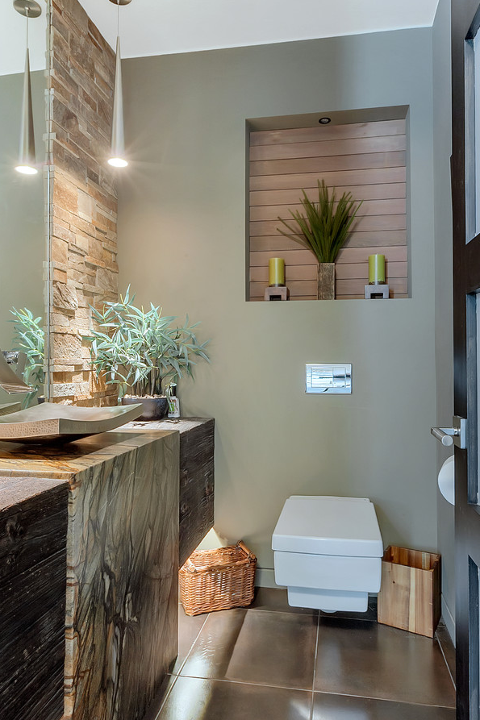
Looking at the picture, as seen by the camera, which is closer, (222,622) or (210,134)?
(222,622)

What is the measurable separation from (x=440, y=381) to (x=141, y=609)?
4.72 ft

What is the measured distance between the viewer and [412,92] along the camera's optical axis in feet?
7.42

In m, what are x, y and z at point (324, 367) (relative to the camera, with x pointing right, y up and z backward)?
(0.38, -0.03, -2.27)

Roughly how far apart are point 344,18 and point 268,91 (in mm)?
428

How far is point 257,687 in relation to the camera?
1604 mm

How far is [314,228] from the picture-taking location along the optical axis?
243 cm

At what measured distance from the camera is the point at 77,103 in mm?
2142

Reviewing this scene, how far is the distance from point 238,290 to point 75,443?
1.19m

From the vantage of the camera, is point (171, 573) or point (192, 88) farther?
point (192, 88)

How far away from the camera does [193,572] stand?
207 centimetres

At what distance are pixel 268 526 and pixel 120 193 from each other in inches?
69.3

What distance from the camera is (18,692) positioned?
0.85m

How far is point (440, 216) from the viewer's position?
6.89 ft

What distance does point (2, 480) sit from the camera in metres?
1.01

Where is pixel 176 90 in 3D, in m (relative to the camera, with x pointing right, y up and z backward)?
(-0.31, 1.29, -2.46)

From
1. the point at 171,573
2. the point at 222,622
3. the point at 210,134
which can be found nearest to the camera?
the point at 171,573

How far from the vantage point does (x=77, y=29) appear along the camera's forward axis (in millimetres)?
2120

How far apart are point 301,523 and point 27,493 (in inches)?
44.3

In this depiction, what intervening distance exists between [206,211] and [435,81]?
1.14 meters

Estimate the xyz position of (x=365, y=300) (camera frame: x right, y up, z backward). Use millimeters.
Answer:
(563, 266, -2251)

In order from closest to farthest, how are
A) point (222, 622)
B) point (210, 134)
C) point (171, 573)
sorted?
point (171, 573)
point (222, 622)
point (210, 134)
